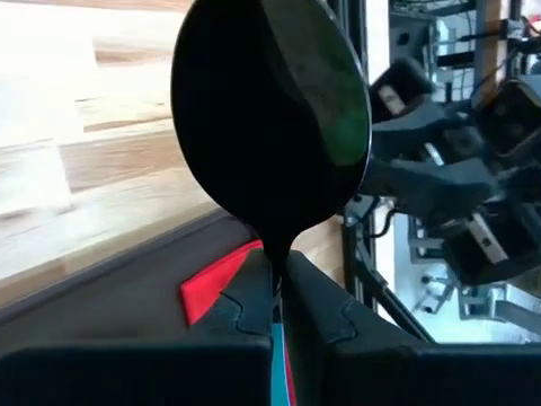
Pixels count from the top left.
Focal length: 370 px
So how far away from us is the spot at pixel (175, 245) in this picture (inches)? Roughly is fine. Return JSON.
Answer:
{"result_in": 14}
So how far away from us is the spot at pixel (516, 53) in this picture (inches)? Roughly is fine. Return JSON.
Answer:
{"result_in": 51}
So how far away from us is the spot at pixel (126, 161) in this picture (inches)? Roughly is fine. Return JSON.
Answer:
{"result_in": 12}
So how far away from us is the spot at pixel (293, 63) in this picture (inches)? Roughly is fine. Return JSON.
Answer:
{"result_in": 3}
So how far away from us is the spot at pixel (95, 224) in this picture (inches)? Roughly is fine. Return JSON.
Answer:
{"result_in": 11}
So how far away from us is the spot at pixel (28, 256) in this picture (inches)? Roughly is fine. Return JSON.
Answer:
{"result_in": 10}
